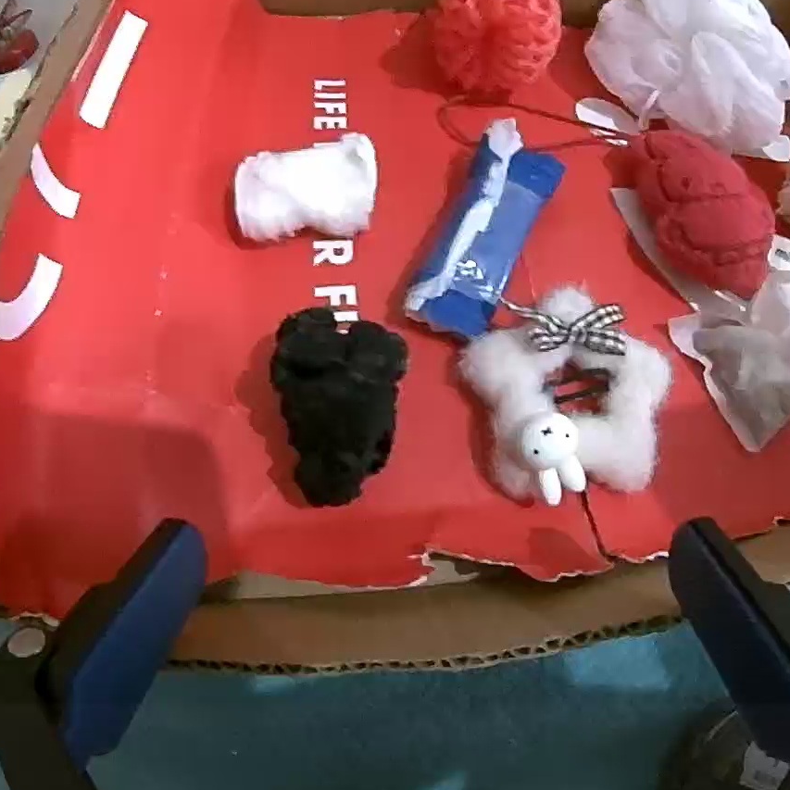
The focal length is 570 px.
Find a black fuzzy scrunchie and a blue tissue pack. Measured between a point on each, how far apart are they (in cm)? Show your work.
Black fuzzy scrunchie: pixel (339, 410), depth ≈ 12.0 cm
Blue tissue pack: pixel (487, 234), depth ≈ 16.5 cm
Gap in the image plane ≈ 6.0 cm
Depth gap = 16.5 - 12.0 = 4.5 cm
Distance = sqrt(gap in the image plane^2 + depth gap^2) = sqrt(6.0^2 + 4.5^2) = 7.5 cm
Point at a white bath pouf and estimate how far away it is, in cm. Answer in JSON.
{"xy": [700, 49], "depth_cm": 18.6}
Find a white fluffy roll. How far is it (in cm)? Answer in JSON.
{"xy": [307, 188], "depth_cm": 16.2}
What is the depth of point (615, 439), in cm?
14.5
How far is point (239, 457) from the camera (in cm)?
14.3
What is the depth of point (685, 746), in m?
0.126
